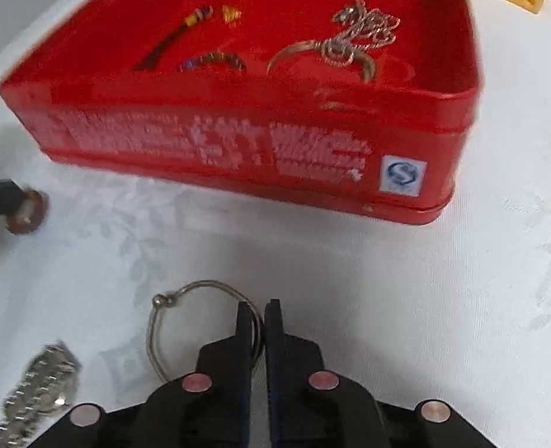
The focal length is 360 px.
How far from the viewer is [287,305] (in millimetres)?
137

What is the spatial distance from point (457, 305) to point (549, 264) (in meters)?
0.05

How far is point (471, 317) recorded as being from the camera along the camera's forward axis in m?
0.12

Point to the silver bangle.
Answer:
(193,323)

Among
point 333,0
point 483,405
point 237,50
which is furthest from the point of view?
point 333,0

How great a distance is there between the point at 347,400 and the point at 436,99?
8.1 cm

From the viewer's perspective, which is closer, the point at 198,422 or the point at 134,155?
the point at 198,422

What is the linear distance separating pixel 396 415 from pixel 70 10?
0.59 metres

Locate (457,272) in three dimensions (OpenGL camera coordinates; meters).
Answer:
(0.073, -0.019, -0.131)

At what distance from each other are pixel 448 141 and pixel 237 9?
0.25 meters

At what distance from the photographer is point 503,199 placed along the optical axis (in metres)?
0.14

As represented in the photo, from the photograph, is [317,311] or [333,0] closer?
[317,311]

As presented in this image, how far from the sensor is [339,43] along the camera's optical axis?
21.3 cm

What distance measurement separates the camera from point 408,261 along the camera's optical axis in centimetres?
13.7

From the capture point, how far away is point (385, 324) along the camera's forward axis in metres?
0.13

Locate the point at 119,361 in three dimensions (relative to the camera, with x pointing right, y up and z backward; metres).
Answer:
(-0.065, -0.058, -0.134)

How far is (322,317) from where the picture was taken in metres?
0.13

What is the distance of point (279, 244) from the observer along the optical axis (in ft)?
0.50
